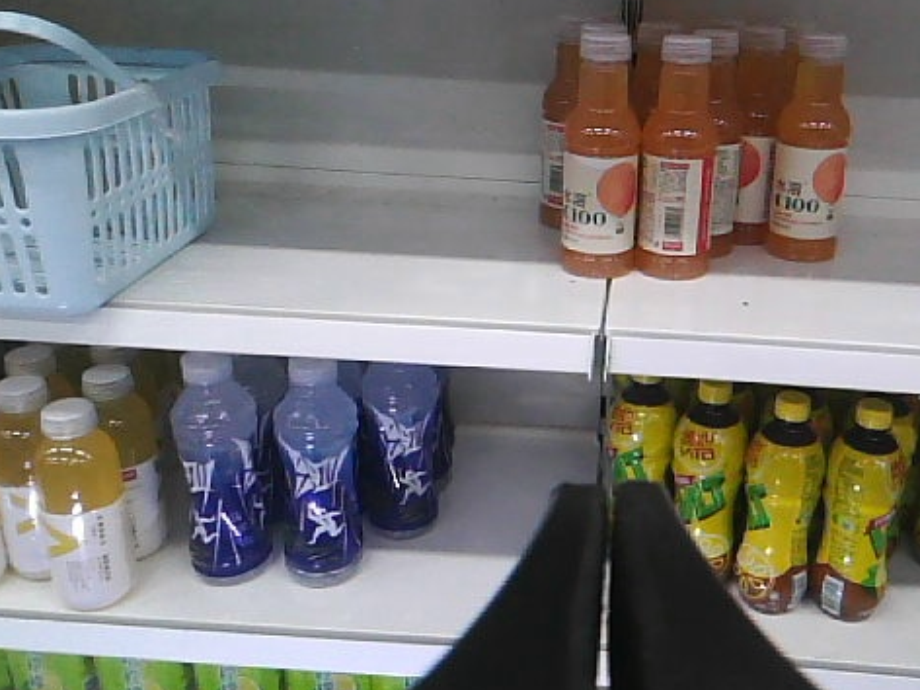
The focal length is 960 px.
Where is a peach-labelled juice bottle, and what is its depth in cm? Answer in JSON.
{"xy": [813, 127], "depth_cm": 83.8}
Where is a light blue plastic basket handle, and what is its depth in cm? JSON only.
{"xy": [63, 36], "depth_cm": 63.6}
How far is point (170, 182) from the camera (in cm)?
78.6
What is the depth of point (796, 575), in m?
0.87
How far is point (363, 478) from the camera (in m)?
0.95
